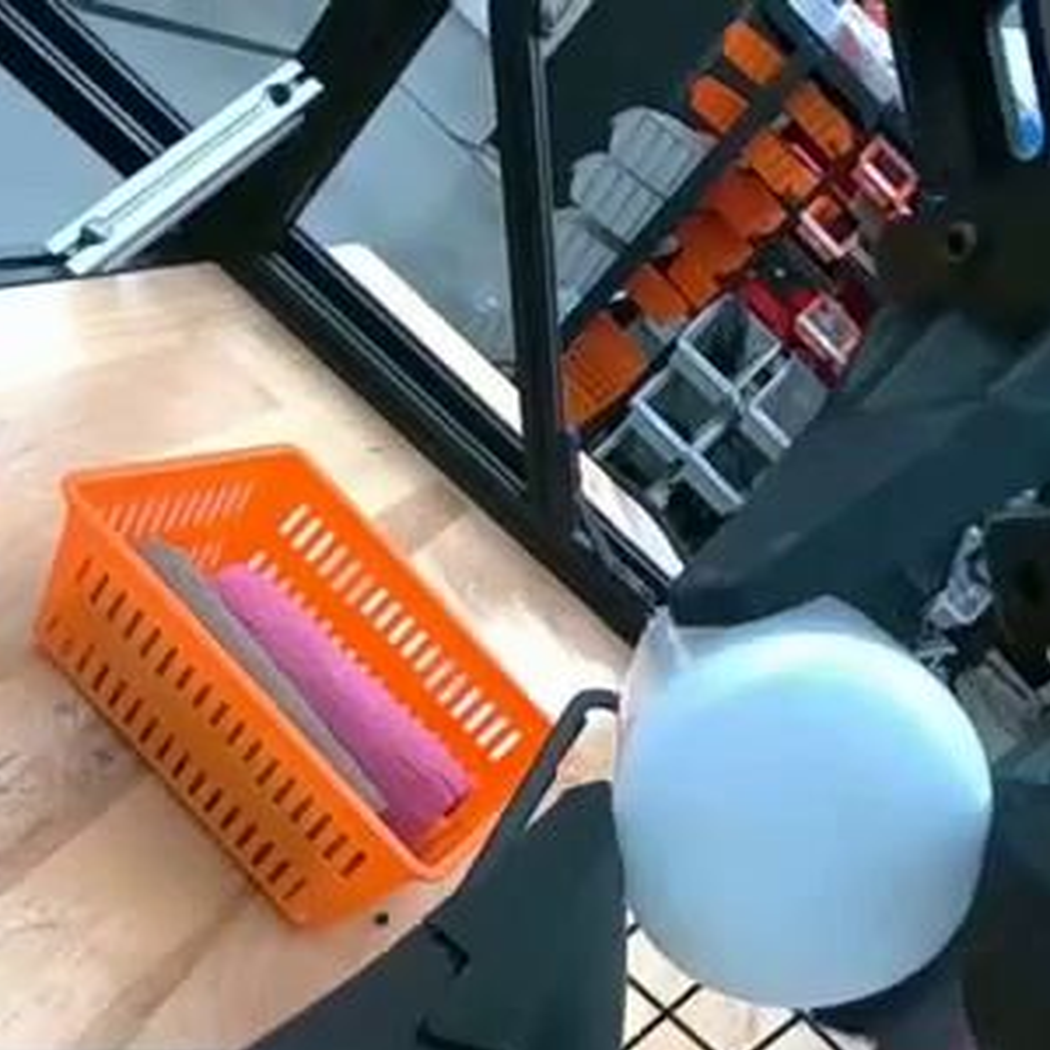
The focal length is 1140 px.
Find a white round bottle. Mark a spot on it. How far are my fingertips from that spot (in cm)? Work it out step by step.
Where the fingertips would meet: pixel (783, 831), depth ≈ 10.9 cm
White round bottle: pixel (803, 792), depth ≈ 9.4 cm
Forward = object depth - fingertip depth = 9.4 - 10.9 = -1.5 cm
Right of the fingertips ≈ 0.0 cm
Down from the fingertips ≈ -0.6 cm
Total distance = √(forward² + right² + down²) = √((-1.5)² + 0.0² + (-0.6)²) = 1.6 cm
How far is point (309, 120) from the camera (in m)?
0.55
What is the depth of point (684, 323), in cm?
252.2
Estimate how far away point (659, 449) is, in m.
2.42
